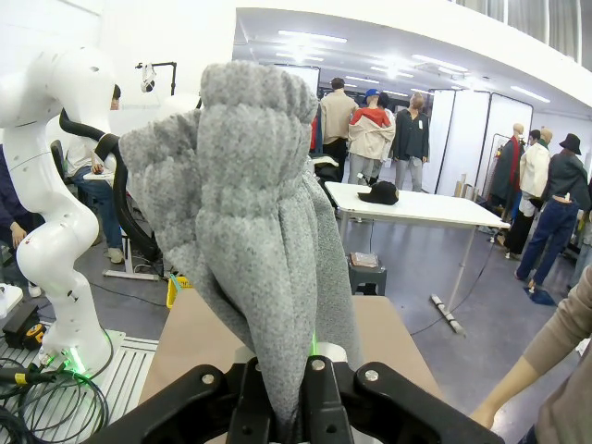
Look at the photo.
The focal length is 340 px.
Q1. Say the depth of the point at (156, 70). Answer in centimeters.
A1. 227 cm, roughly.

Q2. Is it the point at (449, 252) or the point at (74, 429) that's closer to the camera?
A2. The point at (74, 429) is nearer.

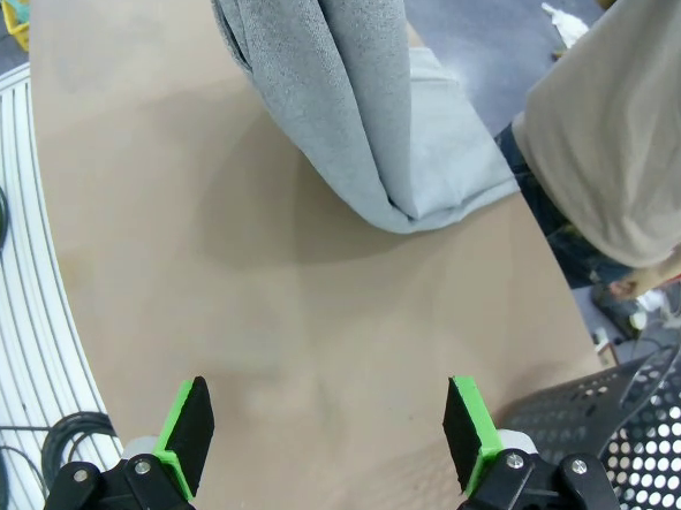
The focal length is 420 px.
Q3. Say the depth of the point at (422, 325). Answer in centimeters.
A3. 47 cm, roughly.

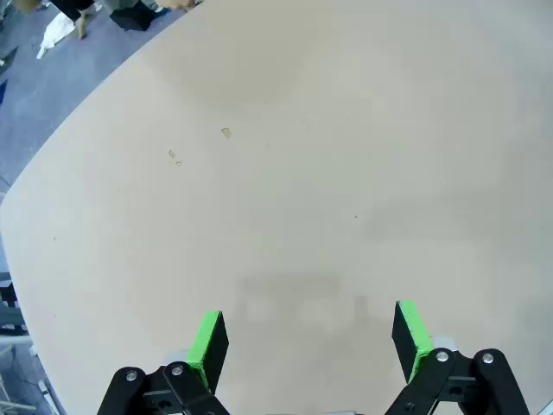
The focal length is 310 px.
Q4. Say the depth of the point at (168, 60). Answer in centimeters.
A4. 31 cm, roughly.

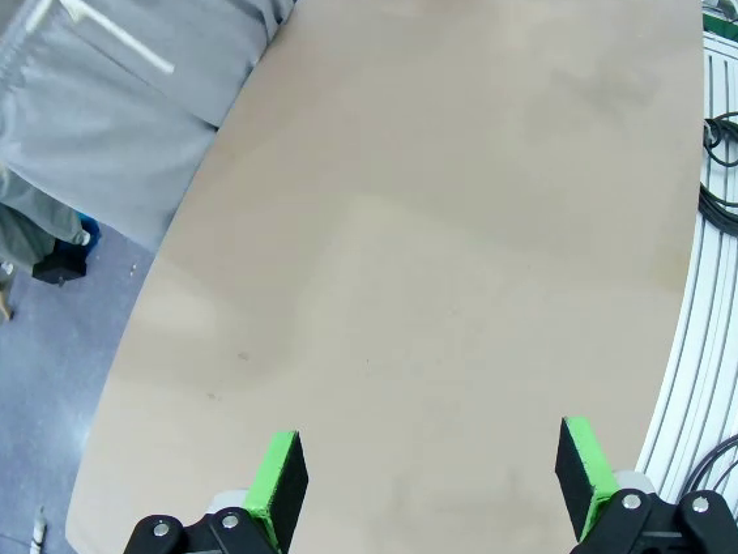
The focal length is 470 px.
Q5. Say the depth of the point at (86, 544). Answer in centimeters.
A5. 48 cm, roughly.

